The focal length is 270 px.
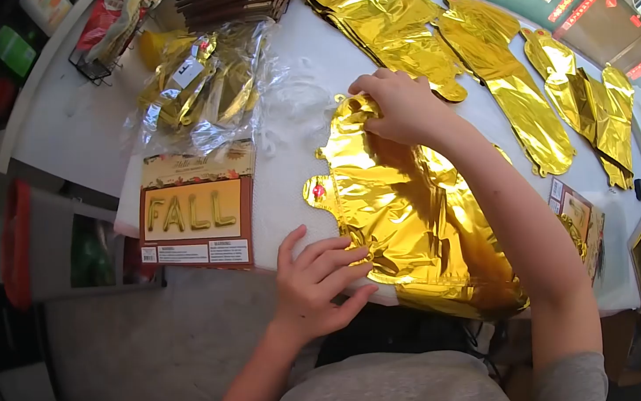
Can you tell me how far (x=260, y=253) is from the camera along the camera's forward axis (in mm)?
329

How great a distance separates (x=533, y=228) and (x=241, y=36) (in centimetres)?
46.4

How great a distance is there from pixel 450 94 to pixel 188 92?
0.380 m

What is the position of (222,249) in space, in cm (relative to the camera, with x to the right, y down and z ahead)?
(-12.9, 6.0, 33.2)

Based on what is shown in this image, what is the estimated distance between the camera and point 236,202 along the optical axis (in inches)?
13.44

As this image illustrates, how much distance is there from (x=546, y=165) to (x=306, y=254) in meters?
0.390

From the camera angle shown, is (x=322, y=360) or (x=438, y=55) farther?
(x=322, y=360)

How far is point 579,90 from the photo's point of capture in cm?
30.8

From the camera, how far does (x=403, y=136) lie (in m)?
0.263

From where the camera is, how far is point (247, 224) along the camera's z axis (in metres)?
0.336

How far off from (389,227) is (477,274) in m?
0.136

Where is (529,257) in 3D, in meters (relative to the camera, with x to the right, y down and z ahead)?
(0.199, 0.053, 0.199)

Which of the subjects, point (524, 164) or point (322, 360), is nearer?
point (524, 164)

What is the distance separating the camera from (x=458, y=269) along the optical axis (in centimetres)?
30.7

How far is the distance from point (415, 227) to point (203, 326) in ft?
3.112

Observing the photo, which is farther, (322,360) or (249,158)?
(322,360)

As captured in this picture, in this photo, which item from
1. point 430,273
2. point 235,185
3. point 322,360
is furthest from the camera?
point 322,360

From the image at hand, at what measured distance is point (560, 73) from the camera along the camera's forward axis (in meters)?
0.331

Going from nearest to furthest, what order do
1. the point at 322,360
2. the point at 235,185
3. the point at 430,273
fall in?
the point at 430,273
the point at 235,185
the point at 322,360

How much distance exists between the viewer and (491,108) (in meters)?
0.343

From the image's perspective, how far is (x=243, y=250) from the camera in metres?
0.329

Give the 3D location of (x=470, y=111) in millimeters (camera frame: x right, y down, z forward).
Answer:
(218, -138, 345)

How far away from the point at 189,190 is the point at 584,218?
2.077ft
